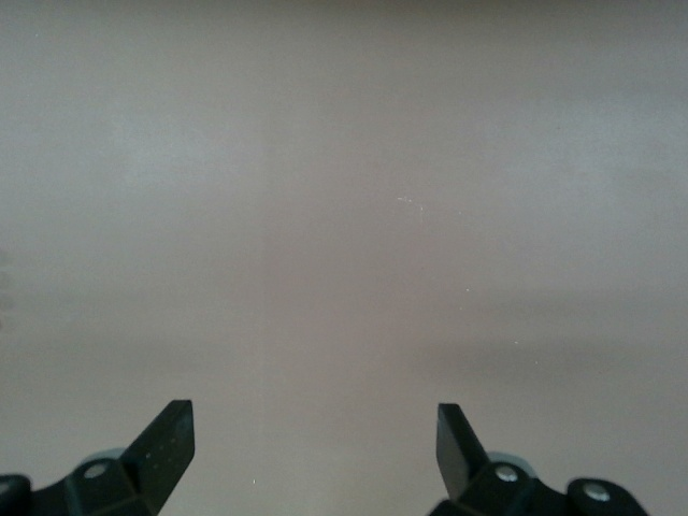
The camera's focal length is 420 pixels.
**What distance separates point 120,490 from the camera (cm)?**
9.9 centimeters

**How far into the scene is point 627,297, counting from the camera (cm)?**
56.2 centimeters

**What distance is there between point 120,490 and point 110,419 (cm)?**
61.1 centimeters

